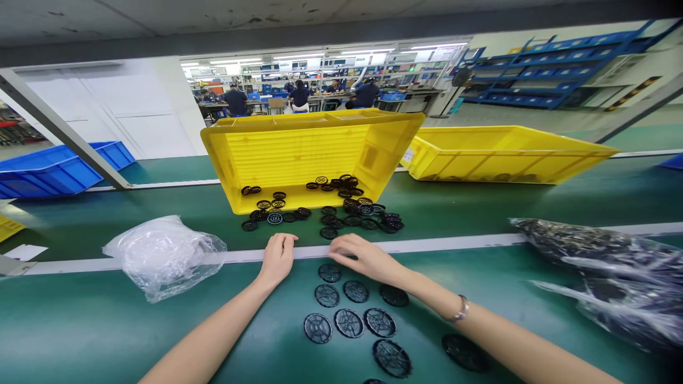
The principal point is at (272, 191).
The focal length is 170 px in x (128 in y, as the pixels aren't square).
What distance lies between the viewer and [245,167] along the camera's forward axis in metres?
0.590

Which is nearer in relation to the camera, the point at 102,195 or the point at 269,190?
the point at 269,190

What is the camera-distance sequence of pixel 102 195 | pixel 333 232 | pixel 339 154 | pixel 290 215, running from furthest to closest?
pixel 102 195, pixel 339 154, pixel 290 215, pixel 333 232

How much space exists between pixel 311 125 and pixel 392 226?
1.374 feet

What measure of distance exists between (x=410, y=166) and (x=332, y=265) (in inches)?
27.19

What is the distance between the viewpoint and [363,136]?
1.716 ft

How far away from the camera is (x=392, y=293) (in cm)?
32.3

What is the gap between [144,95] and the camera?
4.569ft

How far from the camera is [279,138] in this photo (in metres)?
0.521

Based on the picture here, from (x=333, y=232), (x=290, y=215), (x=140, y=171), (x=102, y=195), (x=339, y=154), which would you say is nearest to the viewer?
(x=333, y=232)

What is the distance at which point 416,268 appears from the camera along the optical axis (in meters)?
0.378

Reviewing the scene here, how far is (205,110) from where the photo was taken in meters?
4.372

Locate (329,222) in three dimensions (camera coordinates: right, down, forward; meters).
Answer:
(0.166, 0.120, 0.490)

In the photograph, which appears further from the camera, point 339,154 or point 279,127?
point 339,154

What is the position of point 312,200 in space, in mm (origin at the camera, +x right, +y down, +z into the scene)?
(137, 40, 571)

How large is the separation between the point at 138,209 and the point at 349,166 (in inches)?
35.68

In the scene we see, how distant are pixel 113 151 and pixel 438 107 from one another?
686.8cm

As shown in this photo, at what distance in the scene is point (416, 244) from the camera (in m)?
0.415

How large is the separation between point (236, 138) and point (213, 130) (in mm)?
178

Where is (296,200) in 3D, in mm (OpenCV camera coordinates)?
(83, 39, 571)

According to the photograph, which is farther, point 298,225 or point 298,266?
point 298,225

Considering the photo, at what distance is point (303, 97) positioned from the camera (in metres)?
3.528

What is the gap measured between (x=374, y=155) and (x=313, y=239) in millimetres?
379
